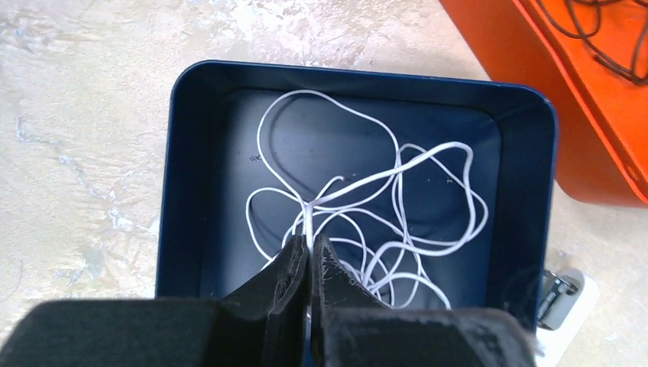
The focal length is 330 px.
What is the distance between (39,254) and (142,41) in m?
0.160

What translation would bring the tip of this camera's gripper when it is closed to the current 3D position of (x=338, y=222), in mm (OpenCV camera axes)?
(14, -2, 61)

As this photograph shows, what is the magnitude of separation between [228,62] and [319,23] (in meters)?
0.085

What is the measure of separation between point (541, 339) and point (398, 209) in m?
0.107

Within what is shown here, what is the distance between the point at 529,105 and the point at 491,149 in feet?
0.157

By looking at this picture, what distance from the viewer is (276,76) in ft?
0.555

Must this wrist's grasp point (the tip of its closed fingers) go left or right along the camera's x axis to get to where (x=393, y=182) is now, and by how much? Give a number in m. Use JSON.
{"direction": "right", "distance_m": 0.049}

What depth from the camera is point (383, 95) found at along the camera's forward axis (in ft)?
0.638

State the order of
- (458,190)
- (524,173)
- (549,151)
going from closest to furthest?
(549,151) → (524,173) → (458,190)

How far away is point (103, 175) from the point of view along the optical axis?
21.8 cm

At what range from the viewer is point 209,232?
0.692 ft

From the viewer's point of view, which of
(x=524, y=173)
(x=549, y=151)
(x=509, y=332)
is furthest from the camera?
(x=524, y=173)

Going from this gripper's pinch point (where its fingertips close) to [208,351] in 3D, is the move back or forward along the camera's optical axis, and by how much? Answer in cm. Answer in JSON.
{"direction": "back", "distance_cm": 11.6}

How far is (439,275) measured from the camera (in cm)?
20.8

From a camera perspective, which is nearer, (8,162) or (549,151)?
(549,151)

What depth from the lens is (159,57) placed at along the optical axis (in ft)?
0.703

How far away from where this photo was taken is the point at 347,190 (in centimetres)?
20.8

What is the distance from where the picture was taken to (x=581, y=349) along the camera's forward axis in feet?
0.686

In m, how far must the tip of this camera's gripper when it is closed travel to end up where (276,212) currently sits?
0.069

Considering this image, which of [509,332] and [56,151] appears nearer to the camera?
[509,332]

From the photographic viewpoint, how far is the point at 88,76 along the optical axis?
0.710 ft

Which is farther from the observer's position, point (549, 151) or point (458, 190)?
point (458, 190)

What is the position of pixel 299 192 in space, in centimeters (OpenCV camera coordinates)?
(-1.8, 0.4, 21.0)

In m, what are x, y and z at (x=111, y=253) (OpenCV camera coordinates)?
(-0.147, 0.045, 0.219)

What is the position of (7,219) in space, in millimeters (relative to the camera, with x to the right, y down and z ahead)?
(-219, 22, 221)

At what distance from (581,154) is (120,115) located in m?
0.278

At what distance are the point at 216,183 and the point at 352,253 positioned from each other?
0.321 feet
